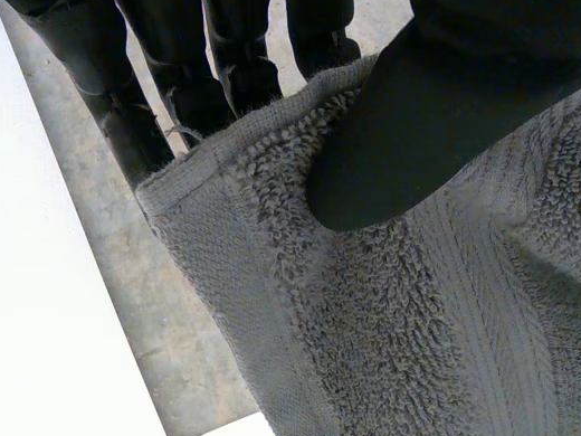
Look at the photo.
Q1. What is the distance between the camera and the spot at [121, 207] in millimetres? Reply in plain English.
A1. Roughly 632 millimetres.

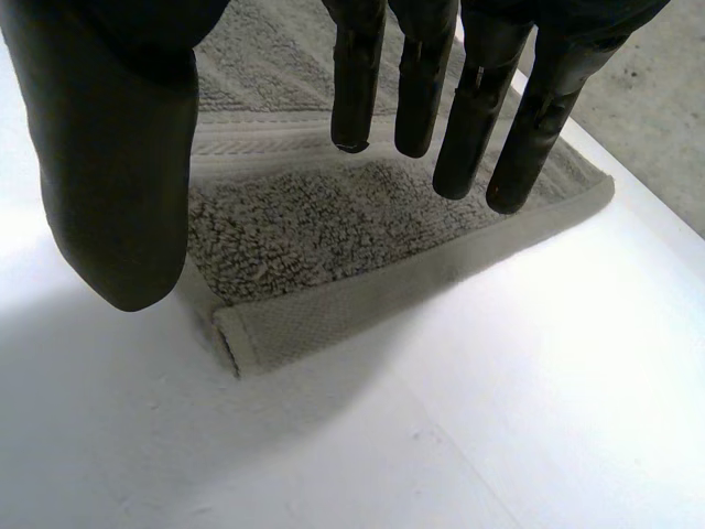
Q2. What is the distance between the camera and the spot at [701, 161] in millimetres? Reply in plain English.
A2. Roughly 494 millimetres.

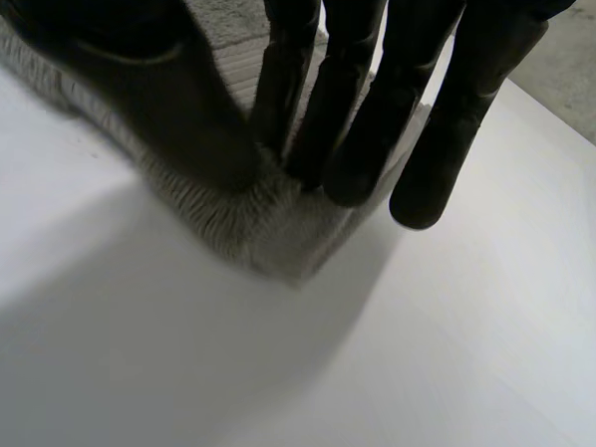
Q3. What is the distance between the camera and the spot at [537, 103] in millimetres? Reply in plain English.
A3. Roughly 554 millimetres.

